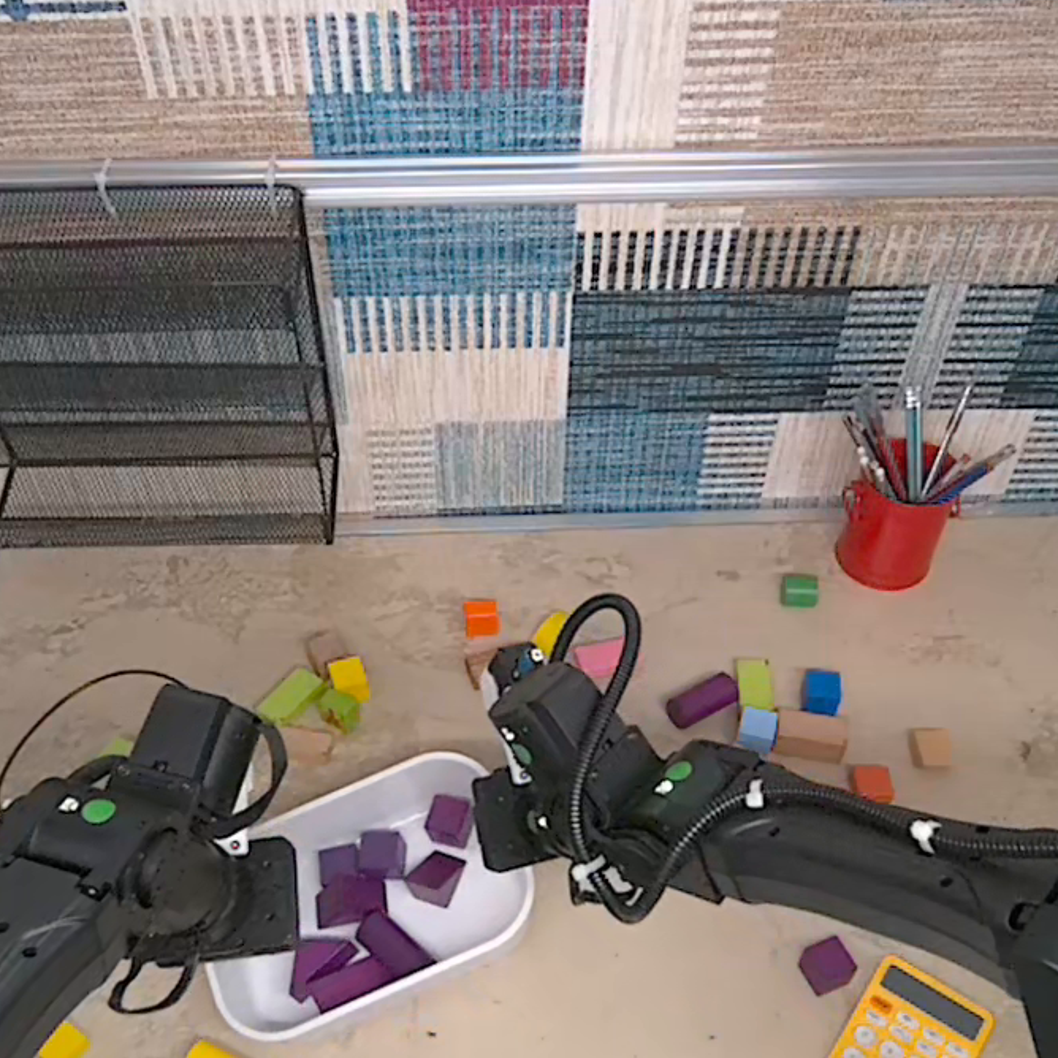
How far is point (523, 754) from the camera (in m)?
0.71
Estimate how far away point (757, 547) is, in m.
1.22
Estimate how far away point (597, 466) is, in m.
1.23
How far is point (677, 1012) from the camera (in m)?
0.89
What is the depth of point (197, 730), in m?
0.64
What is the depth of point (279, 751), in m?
0.68
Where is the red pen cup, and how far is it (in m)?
(889, 545), 1.168 m
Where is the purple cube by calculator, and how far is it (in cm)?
(827, 971), 90.7 cm
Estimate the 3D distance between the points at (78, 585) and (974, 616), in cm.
87.7
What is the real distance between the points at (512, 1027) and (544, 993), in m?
0.03
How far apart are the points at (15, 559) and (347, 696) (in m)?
0.41
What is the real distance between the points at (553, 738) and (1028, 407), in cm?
74.8
